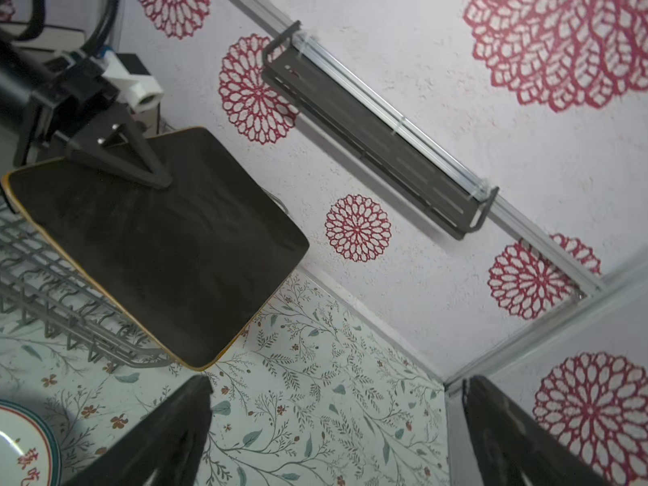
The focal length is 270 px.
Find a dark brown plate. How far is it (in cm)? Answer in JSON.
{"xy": [192, 250], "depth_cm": 26.5}
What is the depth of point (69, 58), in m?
0.228
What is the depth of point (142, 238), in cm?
24.0
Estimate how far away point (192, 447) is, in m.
0.083
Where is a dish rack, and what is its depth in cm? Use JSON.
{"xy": [65, 302], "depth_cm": 38.9}
